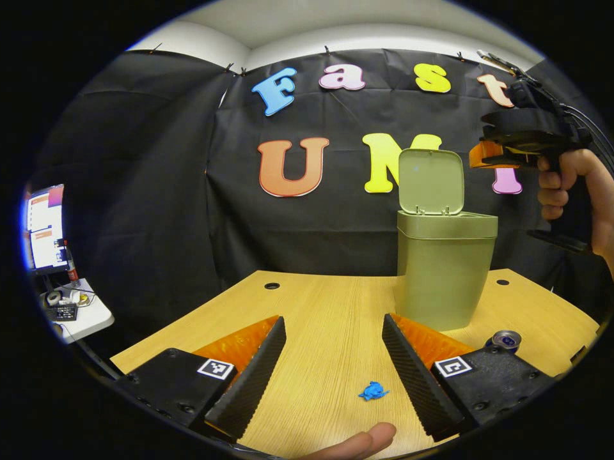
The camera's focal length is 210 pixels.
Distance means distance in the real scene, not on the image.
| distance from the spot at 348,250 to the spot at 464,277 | 49.1cm |
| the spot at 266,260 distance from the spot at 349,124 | 72.5cm |
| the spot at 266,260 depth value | 83.4cm |
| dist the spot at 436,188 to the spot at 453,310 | 31.9cm |
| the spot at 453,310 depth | 28.9cm |
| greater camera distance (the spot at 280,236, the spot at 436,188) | The spot at 280,236 |
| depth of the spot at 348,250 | 75.0cm |
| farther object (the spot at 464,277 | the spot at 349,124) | The spot at 349,124 |
